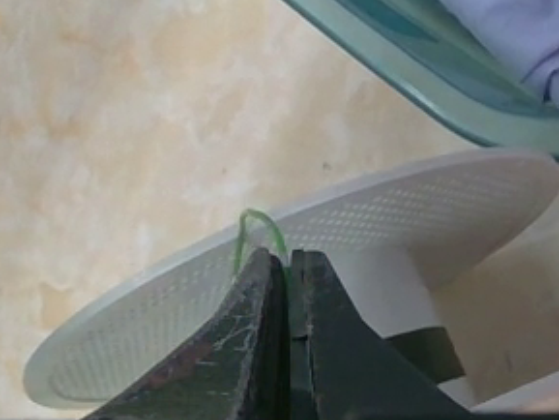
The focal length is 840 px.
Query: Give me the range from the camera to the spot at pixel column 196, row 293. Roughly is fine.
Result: I'd estimate 9 inches.
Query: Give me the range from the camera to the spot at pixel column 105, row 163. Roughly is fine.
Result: I'd estimate 20 inches.
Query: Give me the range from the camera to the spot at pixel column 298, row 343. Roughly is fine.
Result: I'd estimate 4 inches.
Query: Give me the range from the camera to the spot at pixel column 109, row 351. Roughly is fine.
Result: I'd estimate 10 inches.
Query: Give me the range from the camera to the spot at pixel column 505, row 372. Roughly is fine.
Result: I'd estimate 14 inches.
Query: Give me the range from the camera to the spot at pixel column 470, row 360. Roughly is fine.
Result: I'd estimate 15 inches.
